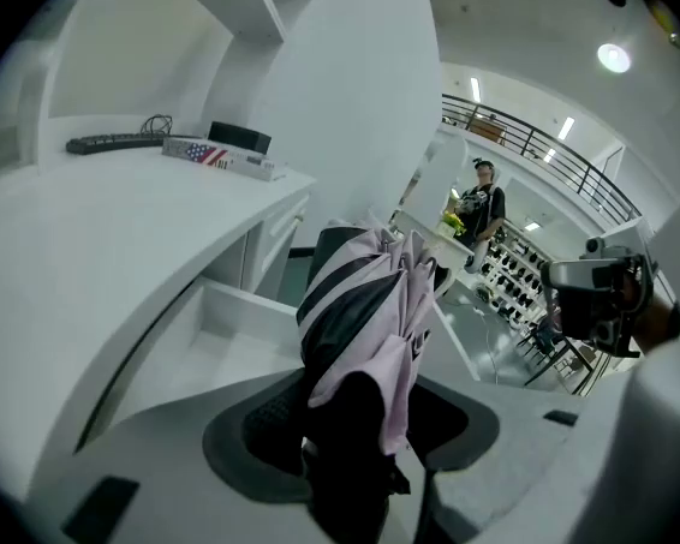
Question: Between the spot at pixel (252, 171) and the spot at pixel (350, 141), which is further from where the shot was taken?
Answer: The spot at pixel (350, 141).

Question: does the spot at pixel (263, 238) sit closer to the lens than the spot at pixel (510, 201) does
(Y/N)
Answer: Y.

Question: Locate the umbrella with one point.
Answer: (364, 314)

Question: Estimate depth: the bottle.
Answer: This photo doesn't show any bottle.

